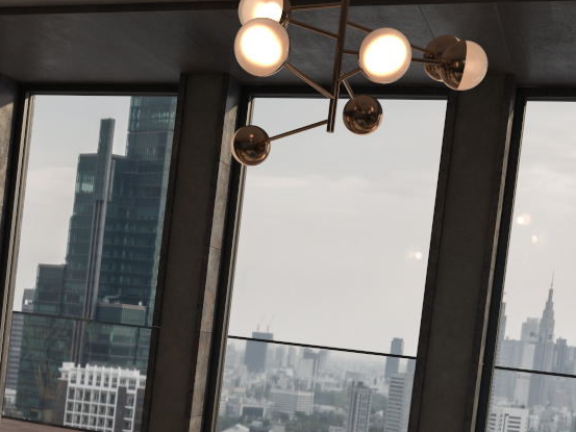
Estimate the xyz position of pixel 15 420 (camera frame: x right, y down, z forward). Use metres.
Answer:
(-2.17, 1.60, 7.06)

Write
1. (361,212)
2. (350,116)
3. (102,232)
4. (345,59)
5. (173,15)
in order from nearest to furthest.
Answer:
1. (350,116)
2. (173,15)
3. (345,59)
4. (361,212)
5. (102,232)

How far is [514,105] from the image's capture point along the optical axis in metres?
6.13

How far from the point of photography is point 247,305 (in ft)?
21.7

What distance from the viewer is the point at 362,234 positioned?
642cm

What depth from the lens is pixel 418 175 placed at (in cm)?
637

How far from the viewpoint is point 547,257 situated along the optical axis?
237 inches

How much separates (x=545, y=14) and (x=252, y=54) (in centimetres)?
235

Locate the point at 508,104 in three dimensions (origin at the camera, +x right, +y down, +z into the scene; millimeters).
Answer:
(1361, -671, 5958)

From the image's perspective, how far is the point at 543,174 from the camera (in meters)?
6.11

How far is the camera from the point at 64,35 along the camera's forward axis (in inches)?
242

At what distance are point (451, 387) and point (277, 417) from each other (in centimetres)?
130

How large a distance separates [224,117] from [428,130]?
4.59 feet

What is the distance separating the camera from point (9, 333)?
23.6 feet

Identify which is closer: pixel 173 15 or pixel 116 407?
pixel 173 15

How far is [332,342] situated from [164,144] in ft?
6.54

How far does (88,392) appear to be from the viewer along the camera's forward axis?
6899 mm

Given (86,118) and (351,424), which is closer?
(351,424)

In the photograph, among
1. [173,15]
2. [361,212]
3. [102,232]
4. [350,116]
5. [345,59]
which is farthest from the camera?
[102,232]

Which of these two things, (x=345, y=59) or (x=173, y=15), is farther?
(x=345, y=59)

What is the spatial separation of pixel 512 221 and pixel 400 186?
2.57 feet

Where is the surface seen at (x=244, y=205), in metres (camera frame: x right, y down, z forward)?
(-0.32, -0.07, 6.74)

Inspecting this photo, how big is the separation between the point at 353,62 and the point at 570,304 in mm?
2057
